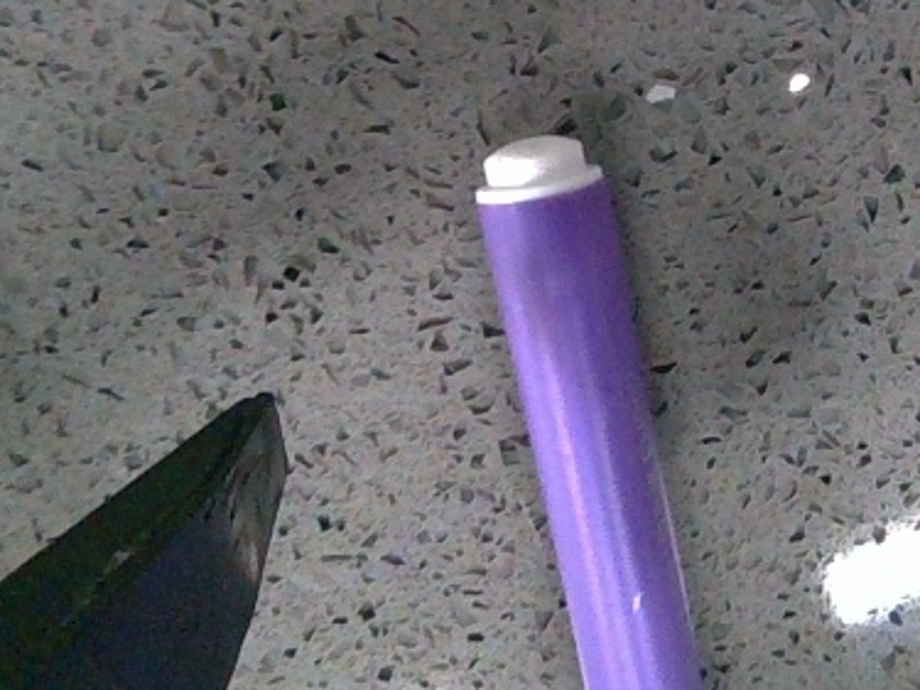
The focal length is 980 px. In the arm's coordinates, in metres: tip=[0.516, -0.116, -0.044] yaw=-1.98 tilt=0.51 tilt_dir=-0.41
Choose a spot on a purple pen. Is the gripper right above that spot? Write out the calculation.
Purple pen: pixel (597, 465)
Where the gripper would land: (645, 406)
Gap right in the picture ≈ -0.006 m
Gap up in the picture ≈ -0.007 m
Picture right, in the arm's axes = (cos(yaw), sin(yaw)) = (cos(-1.98), sin(-1.98)) = (-0.398, -0.917)
Picture up, in the arm's axes = (-sin(yaw), cos(yaw)) = (0.917, -0.398)
Move = gap right × picture right + gap up × picture up = -0.006 × (-0.398, -0.917) + (-0.007) × (0.917, -0.398) = (-0.004, 0.008) m
Target = tip + move = (0.516, -0.116) + (-0.004, 0.008) = (0.512, -0.108) m
Length of the move = √((-0.004)² + 0.008²) = 0.009 m
Lined up (within 0.02 m)? 0.009 < 0.02, so yes
